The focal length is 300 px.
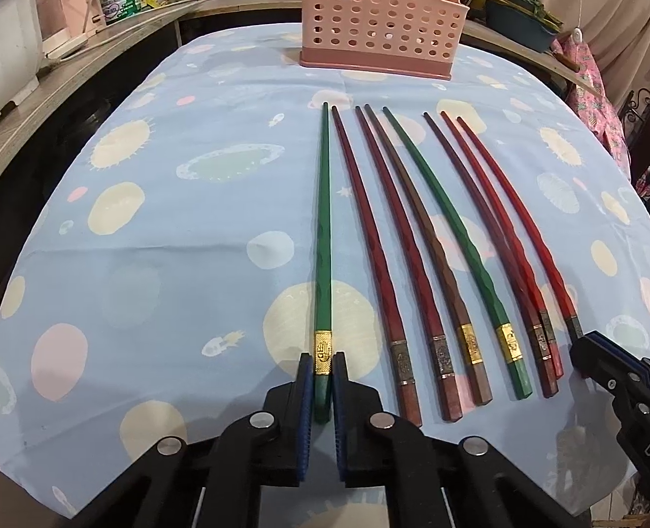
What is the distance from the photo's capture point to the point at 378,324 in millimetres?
137

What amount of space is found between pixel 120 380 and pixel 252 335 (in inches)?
2.82

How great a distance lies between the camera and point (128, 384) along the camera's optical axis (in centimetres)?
11.3

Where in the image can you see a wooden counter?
(26, 107)

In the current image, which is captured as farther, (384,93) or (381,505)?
(384,93)

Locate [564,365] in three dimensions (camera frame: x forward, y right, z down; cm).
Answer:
(12.6, 13.8, 5.5)

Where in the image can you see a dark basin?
(519, 25)

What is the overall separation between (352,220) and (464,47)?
1.776 feet

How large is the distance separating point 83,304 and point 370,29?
0.35 m

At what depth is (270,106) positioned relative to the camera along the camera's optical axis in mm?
234

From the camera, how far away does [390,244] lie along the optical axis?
0.16 metres

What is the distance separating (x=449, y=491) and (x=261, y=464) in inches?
1.86

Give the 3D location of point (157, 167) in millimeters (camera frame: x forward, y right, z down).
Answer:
(191, -122, -72)

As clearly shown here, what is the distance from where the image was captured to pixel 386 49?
0.893 ft

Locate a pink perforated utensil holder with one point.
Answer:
(383, 17)

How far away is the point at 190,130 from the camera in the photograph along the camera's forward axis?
216 mm

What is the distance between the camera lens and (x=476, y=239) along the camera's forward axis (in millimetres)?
168

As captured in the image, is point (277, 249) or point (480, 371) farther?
point (277, 249)

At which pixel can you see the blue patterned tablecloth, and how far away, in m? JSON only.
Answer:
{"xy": [162, 238], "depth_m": 0.157}

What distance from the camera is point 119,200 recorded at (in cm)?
17.3

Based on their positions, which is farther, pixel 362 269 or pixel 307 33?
pixel 307 33
